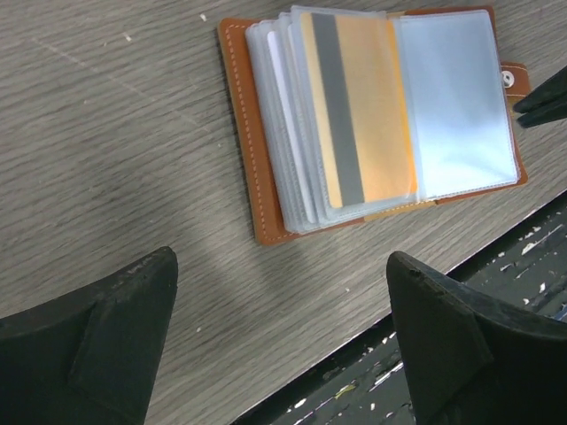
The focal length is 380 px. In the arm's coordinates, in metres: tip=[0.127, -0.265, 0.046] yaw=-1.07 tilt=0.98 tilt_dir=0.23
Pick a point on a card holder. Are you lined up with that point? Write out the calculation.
Card holder: at (272, 234)
Where the gripper would land if it went straight down: (255, 256)
Gap right in the image ~ 0.007 m
Gap up in the image ~ 0.010 m
Image right, in the arm's axes = (cos(yaw), sin(yaw)) = (cos(-1.07), sin(-1.07)) = (0.480, -0.877)
Image up, in the arm's axes = (-sin(yaw), cos(yaw)) = (0.877, 0.480)
Move = gap right * image right + gap up * image up = 0.007 * (0.480, -0.877) + 0.010 * (0.877, 0.480) = (0.012, -0.001) m
New position = tip + move = (0.127, -0.265) + (0.012, -0.001) = (0.139, -0.266) m
Length of the move = sqrt(0.012**2 + (-0.001)**2) = 0.012 m
Lined up (within 0.02 m)? 0.012 < 0.02, so yes
